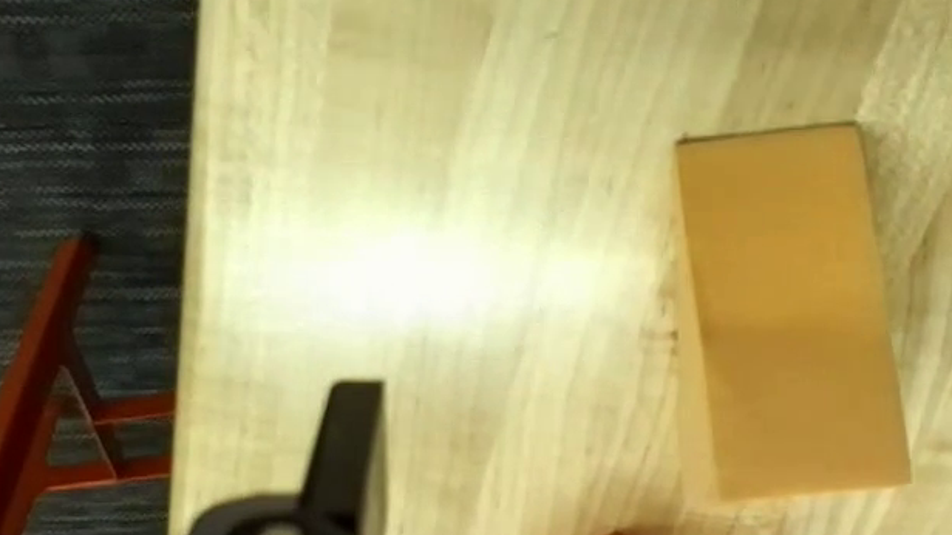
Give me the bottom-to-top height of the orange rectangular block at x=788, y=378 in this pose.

approximately 4.9 cm

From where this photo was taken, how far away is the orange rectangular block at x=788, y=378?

approximately 22.3 cm

